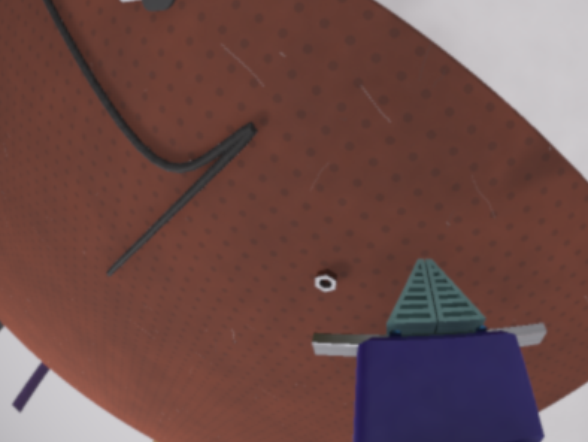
In terms of distance to the camera, between the nut near <324, 282> and the spot at pixel <493, 169> the larger belongs to the nut near <324, 282>.
The spot at pixel <103, 290> has a depth from the camera of 31.5 centimeters.
Between the spot at pixel <309, 288> and the spot at pixel <375, 38>, the one lying at greater depth is the spot at pixel <309, 288>.
The camera sees the spot at pixel <475, 157> at a depth of 15.2 centimeters.
The camera sees the spot at pixel <41, 253> at a depth of 32.9 centimeters.
The 3D distance between the nut near <324, 282> and the spot at pixel <132, 145> comes to 15.6 centimeters.
